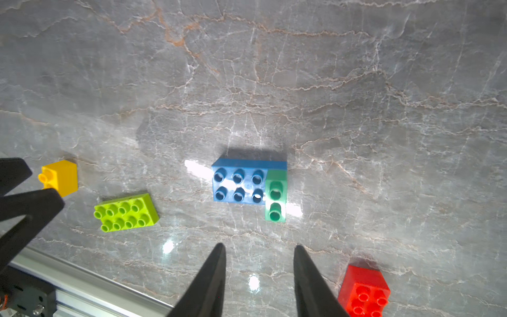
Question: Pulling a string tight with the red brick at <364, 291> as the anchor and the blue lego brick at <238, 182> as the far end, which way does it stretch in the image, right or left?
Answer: Left.

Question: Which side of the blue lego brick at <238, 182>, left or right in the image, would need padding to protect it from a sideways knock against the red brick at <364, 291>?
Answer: Right.

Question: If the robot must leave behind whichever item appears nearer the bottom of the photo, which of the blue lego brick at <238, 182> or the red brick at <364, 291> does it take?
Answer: The blue lego brick.

